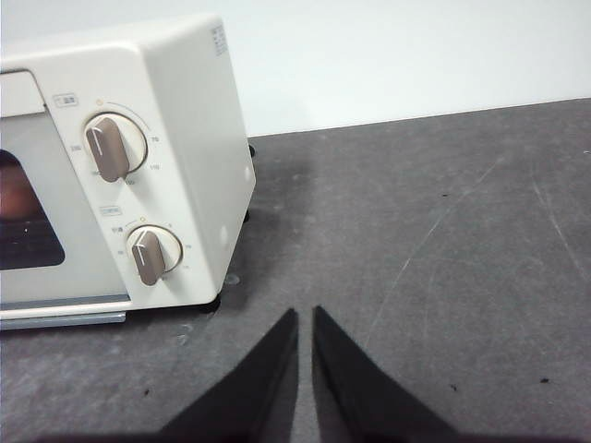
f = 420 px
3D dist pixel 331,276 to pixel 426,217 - 5.2 in
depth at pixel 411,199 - 18.2 in
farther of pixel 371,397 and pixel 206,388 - pixel 206,388
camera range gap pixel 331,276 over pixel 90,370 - 2.4 in
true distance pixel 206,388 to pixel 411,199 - 11.6 in
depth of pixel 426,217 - 16.8 in
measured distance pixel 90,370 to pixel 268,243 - 7.4 in
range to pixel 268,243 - 16.5 in
